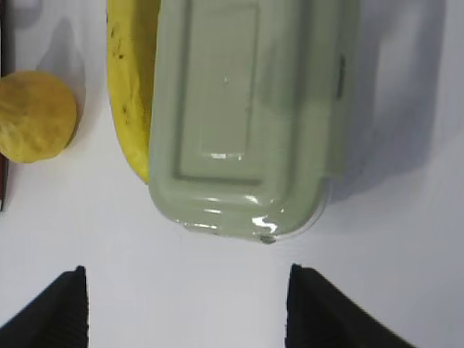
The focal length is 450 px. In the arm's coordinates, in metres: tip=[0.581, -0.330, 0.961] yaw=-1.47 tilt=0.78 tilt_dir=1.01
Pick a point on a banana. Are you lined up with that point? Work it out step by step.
Banana: at (132, 17)
Where the gripper would land, going straight down: (356, 254)
Gap right in the picture ≈ -0.129 m
Gap up in the picture ≈ 0.151 m
Picture right, in the arm's axes = (cos(yaw), sin(yaw)) = (cos(-1.47), sin(-1.47)) = (0.101, -0.995)
Picture up, in the arm's axes = (-sin(yaw), cos(yaw)) = (0.995, 0.101)
Move = gap right * picture right + gap up * picture up = -0.129 * (0.101, -0.995) + 0.151 * (0.995, 0.101) = (0.137, 0.144) m
Goal = tip + move = (0.581, -0.330) + (0.137, 0.144) = (0.718, -0.186) m
Length of the move = sqrt(0.137^2 + 0.144^2) = 0.199 m
Lined up (within 0.02 m)? 0.199 >= 0.02, so no
